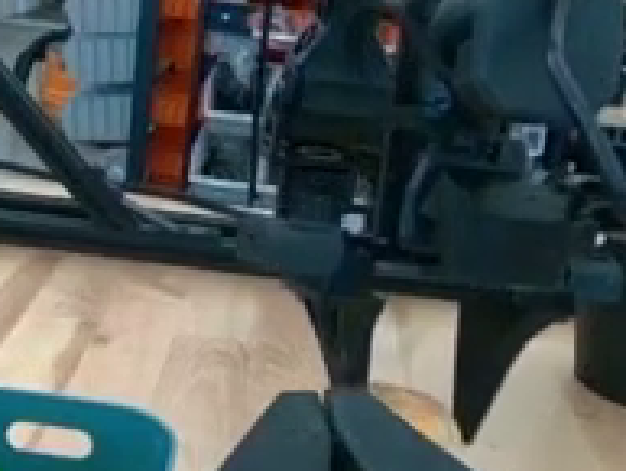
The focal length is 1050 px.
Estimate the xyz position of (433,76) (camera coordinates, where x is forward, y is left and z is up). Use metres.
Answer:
(0.478, -0.052, 0.071)

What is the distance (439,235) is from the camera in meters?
0.455

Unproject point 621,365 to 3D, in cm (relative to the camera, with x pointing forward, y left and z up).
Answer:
(61.4, -17.3, -7.4)

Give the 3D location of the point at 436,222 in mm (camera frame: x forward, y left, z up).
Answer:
(456, -51, 5)

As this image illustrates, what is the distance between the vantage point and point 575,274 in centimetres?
49.4

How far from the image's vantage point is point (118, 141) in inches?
102.87

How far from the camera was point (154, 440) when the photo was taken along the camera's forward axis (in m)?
0.388

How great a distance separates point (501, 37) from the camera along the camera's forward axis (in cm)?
40.5

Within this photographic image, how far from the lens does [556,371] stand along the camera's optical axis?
653 millimetres

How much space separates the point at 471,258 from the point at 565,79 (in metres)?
0.084

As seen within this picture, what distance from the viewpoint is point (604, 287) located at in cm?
50.7

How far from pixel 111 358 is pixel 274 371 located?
91mm

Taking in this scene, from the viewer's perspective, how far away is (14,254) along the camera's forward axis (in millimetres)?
718

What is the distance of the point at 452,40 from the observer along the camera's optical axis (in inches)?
16.48
